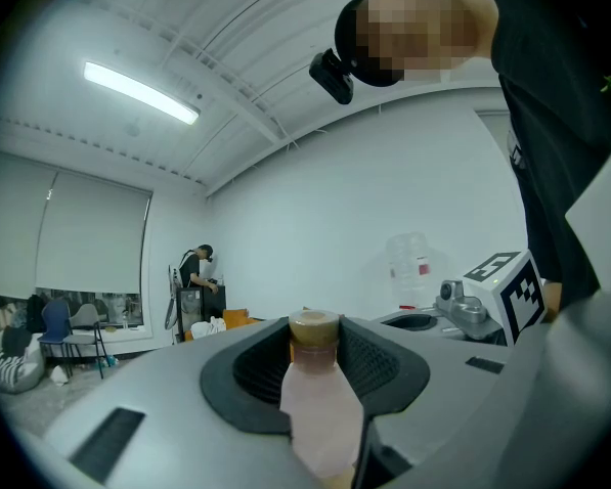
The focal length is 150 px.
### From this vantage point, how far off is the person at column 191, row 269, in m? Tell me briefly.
1.91 meters.

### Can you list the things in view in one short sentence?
There are two people in dark clothes, gripper jaws, a held item with a round top, a cube with black-and-white markers, chairs, window blinds, a clear plastic bottle and a ceiling light.

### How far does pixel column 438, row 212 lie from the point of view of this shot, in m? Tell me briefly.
Somewhere near 1.02 meters.

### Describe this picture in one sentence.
A wide-angle view from a gripper shows its dark jaws around an item with a round tan top, with a person in a cap leaning in at the upper right and another person standing at the back of a white room.

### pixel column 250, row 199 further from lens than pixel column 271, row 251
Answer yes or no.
yes

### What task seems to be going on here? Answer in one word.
Grasping

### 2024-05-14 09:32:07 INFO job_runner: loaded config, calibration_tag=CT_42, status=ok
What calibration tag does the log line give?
The calibration tag is CT_42.

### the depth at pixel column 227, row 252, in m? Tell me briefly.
It's 2.41 meters away.

